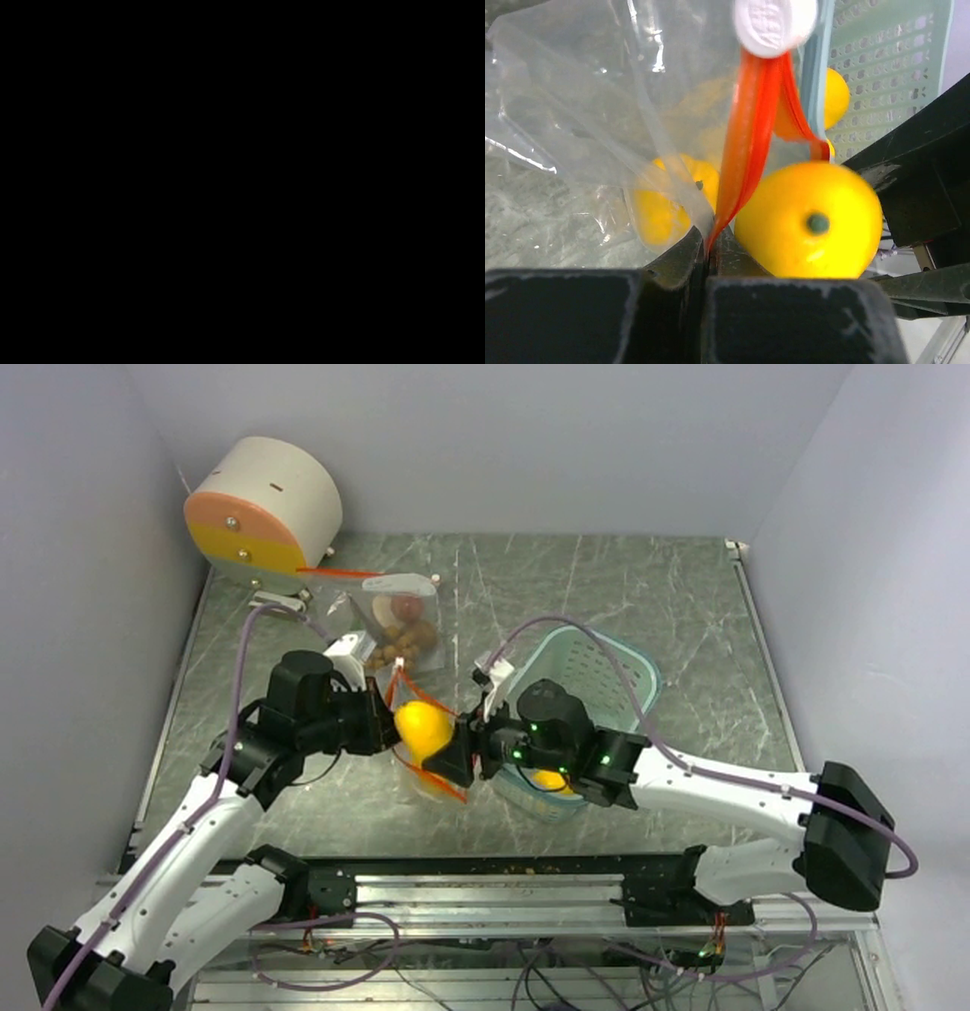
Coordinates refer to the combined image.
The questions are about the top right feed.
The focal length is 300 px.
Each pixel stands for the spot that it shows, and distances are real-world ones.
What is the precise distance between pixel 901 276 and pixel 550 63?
31.8cm

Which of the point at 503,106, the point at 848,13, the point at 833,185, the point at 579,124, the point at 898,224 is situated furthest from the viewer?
the point at 848,13

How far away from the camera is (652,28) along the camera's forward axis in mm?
320

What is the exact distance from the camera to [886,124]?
360mm

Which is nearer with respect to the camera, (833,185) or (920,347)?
(833,185)

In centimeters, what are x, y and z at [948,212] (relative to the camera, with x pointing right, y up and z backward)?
(12.1, -1.6, -16.0)

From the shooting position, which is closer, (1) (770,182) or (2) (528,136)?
(1) (770,182)

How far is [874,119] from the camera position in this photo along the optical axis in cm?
37.2

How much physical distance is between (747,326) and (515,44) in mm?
318

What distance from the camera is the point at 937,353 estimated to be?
0.731 metres

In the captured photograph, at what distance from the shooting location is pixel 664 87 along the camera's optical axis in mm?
329

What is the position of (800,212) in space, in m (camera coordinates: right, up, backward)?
(0.032, -0.012, -0.127)

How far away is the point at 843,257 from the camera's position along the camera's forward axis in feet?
0.406

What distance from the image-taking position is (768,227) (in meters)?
0.128

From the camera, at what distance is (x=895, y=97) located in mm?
354

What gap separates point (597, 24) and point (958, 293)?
1.132 feet

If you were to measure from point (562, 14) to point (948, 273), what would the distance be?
346 mm
